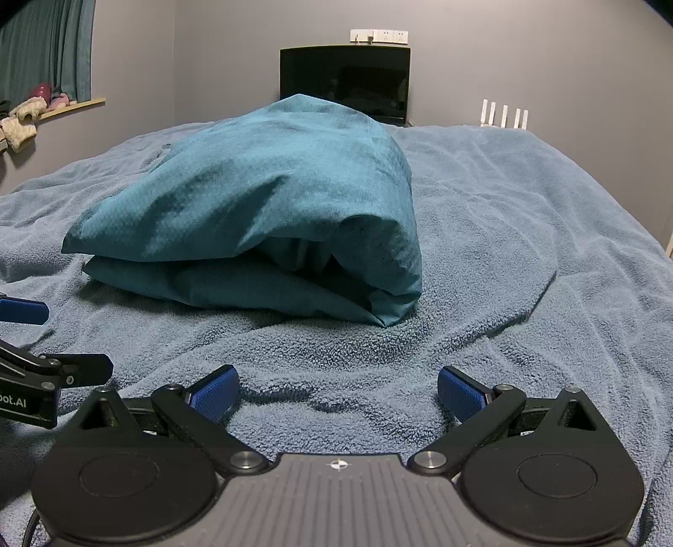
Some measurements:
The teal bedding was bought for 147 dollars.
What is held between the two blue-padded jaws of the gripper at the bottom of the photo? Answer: nothing
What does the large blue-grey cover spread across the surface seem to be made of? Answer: soft, fluffy fabric
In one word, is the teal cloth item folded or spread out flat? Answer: folded
Please report the distance between the lens and the spot at (504, 113). Answer: Roughly 4.6 feet.
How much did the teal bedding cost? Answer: 147 dollars
